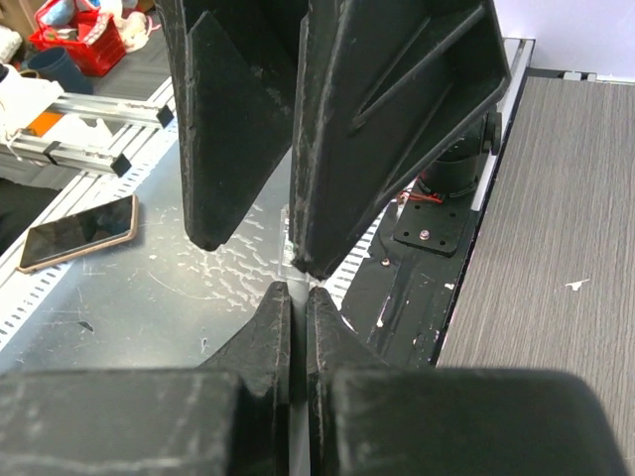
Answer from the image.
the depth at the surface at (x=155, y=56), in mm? 2654 millimetres
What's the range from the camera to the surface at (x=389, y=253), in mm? 471 millimetres
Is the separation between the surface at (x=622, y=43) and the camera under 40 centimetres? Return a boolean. false
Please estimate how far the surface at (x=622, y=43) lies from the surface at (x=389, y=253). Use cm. 46.0 centimetres
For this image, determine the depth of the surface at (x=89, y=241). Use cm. 56.4 centimetres
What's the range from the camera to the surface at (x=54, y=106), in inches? 30.9 inches
